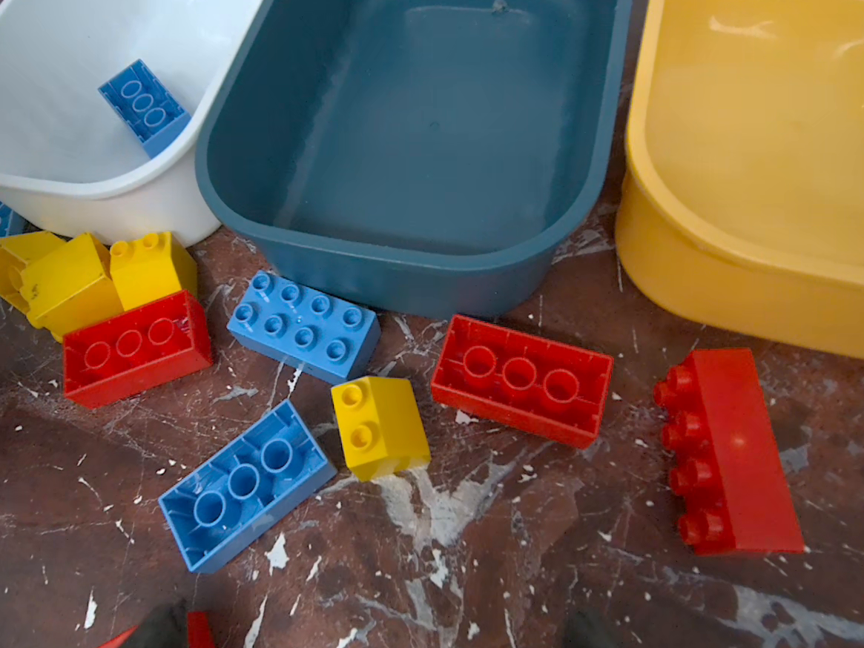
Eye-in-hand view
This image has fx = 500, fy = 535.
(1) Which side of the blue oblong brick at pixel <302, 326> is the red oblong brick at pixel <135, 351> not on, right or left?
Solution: right
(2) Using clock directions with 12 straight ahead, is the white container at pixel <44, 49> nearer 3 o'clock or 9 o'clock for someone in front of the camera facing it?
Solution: 3 o'clock
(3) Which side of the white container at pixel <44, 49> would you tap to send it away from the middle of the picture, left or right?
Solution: right
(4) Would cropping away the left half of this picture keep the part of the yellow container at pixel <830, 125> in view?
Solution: yes
